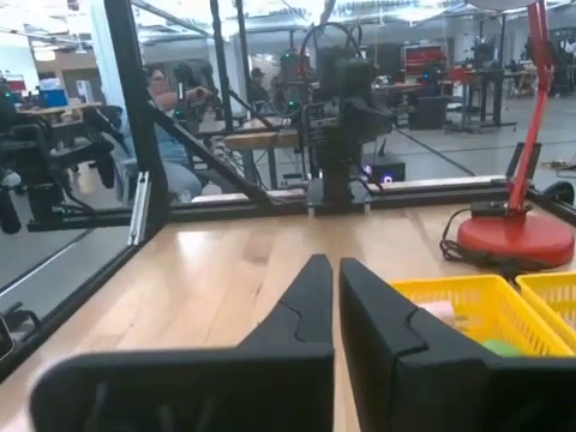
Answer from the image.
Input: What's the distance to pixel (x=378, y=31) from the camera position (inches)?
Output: about 168 inches
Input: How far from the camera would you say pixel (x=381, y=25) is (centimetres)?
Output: about 425 centimetres
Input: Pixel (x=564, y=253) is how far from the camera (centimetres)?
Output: about 49 centimetres
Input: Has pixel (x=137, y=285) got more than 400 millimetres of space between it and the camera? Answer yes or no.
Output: yes
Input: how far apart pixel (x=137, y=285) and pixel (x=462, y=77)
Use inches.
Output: about 184 inches
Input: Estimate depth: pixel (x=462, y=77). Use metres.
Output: about 4.32 metres
